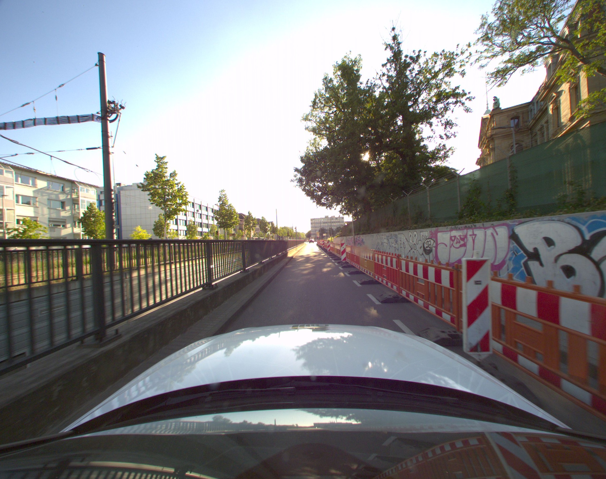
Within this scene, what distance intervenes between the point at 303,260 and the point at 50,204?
46.4m

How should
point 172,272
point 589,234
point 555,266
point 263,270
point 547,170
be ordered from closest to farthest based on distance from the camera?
point 172,272, point 589,234, point 555,266, point 547,170, point 263,270

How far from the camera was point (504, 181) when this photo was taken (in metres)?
7.39

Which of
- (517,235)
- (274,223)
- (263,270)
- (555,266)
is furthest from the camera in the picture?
(274,223)

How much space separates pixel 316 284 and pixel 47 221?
50.4m

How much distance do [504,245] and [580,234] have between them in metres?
1.56

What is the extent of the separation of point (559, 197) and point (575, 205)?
1.27ft

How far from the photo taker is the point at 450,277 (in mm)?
7163

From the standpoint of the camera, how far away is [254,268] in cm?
794

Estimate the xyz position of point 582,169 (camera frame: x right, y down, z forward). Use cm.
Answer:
(642, -158, 530)

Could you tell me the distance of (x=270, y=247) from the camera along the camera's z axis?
39.3ft

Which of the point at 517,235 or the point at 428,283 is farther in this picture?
the point at 517,235

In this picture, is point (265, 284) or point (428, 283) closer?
point (428, 283)

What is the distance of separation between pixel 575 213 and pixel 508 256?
5.40ft

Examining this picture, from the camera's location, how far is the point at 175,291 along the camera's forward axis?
3.52m

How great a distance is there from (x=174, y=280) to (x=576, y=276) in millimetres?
6930

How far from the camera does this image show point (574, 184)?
5466mm

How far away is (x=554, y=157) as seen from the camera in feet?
19.2

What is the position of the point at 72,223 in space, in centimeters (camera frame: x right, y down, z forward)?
(-4097, -244, 3961)

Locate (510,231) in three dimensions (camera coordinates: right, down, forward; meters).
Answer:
(4.83, -0.15, 5.39)

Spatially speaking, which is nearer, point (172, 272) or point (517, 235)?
point (172, 272)

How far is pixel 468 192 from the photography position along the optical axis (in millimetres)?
9093

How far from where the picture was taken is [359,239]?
22193 millimetres
